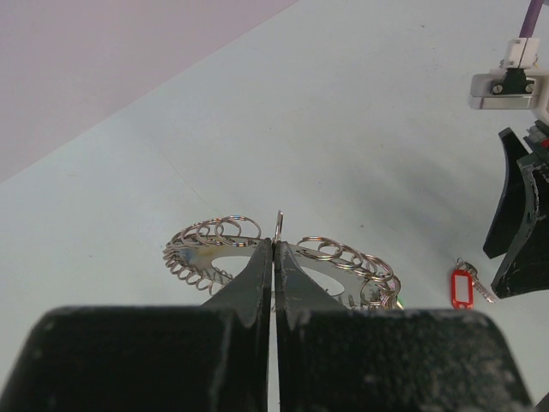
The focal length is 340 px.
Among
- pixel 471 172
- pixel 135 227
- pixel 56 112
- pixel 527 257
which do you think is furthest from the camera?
pixel 56 112

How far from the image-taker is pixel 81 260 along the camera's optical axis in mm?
475

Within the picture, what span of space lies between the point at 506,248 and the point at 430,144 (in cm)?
19.9

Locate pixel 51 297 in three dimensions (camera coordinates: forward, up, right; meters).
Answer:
(0.454, -0.121, -0.310)

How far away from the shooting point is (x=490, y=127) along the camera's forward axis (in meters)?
0.475

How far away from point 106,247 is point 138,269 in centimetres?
6.6

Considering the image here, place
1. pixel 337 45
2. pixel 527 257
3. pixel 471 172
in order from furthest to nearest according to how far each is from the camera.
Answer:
pixel 337 45 > pixel 471 172 > pixel 527 257

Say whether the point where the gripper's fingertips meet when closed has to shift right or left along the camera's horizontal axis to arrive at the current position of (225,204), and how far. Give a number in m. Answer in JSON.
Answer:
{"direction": "left", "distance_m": 0.074}

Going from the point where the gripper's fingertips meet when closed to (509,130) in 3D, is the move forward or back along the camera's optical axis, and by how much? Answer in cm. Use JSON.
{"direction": "forward", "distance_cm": 14.3}

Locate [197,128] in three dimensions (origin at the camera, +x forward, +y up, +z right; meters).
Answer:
(0.561, 0.135, -0.134)

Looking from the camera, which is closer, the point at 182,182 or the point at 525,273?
the point at 525,273

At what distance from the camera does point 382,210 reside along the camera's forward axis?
0.444 m

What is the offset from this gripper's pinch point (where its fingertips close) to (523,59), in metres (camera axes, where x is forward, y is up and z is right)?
(0.078, 0.120, 0.171)

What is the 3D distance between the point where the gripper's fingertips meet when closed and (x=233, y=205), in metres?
0.340

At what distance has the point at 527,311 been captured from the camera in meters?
0.359

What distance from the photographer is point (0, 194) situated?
0.555m

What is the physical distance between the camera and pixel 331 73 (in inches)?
22.50

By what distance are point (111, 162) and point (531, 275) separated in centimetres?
57.3

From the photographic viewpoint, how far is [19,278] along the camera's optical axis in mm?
475

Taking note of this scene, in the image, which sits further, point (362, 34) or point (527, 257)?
point (362, 34)

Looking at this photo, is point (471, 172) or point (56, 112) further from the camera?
point (56, 112)

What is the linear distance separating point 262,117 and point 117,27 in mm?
259

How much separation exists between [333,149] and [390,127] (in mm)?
94

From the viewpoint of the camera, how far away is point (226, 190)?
497mm

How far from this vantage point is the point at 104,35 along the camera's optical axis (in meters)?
0.506

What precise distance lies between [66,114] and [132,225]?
9.24 inches

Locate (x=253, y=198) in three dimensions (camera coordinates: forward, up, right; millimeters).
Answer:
(484, 14, -35)
